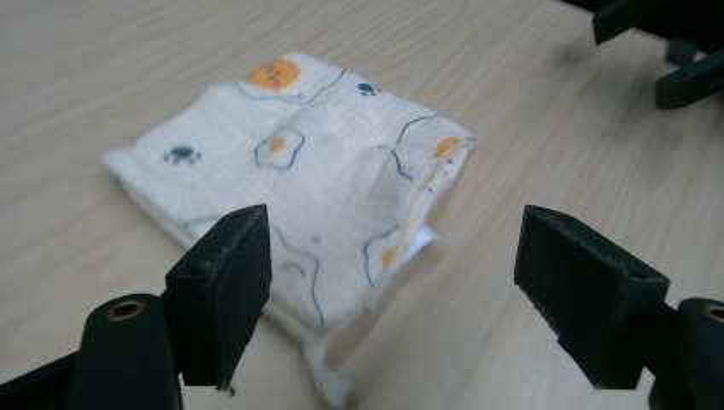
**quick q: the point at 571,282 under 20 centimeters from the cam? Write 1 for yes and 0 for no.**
1

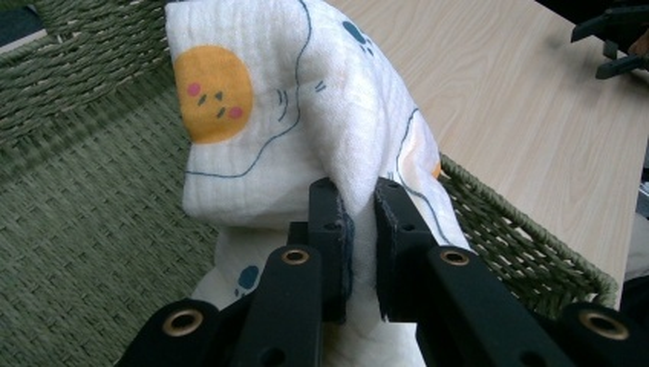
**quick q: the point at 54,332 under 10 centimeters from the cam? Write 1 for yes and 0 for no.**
0

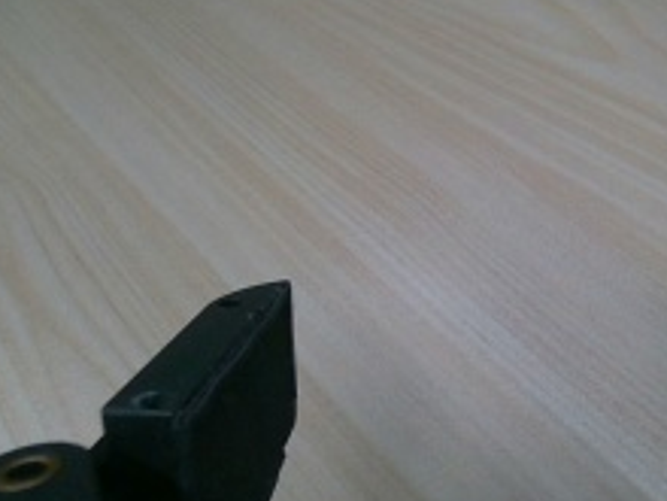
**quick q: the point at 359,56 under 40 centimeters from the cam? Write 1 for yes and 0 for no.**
1

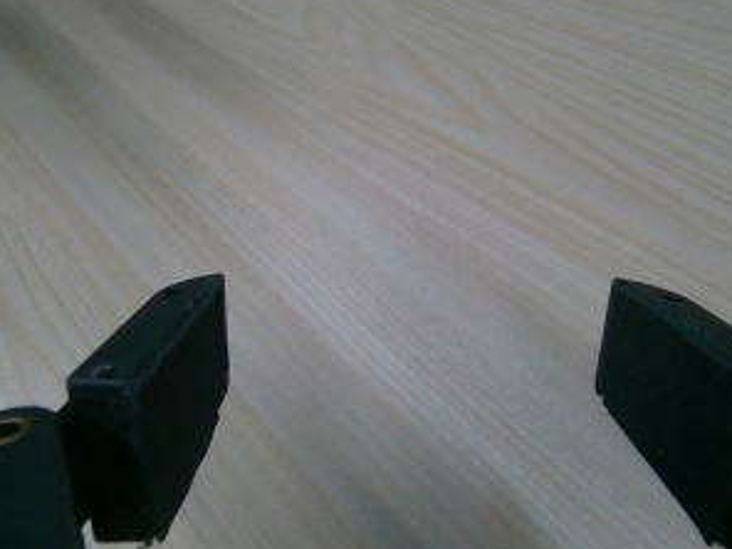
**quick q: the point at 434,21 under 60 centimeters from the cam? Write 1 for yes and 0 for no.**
1

